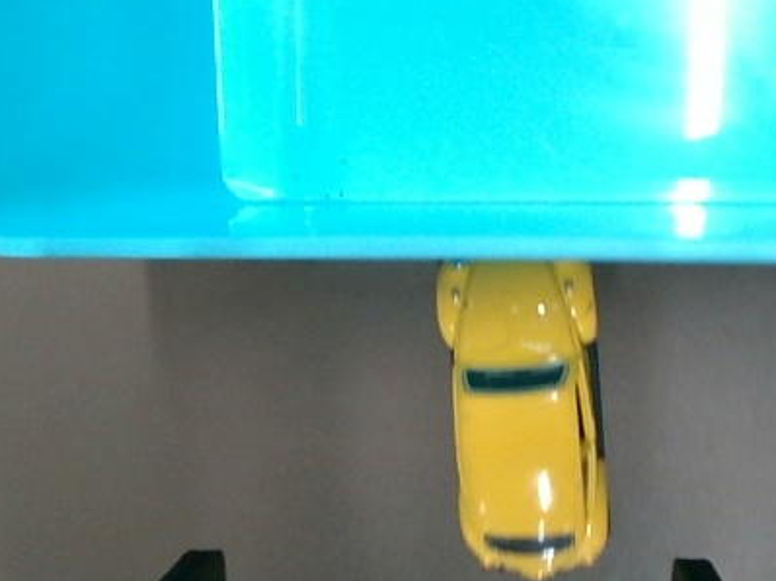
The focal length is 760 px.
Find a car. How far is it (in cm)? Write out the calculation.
Location: (525, 424)
Endpoints: (452, 424), (596, 415)
Apparent span = sqrt((596 - 452)**2 + (424 - 415)**2) = 144 px
Real span ~ 4.2 cm
Depth = focal length * real span / apparent span = 760 * 4.2 / 144 = 22.2 cm
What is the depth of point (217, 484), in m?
0.265
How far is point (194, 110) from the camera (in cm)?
23.0
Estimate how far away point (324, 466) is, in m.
0.259
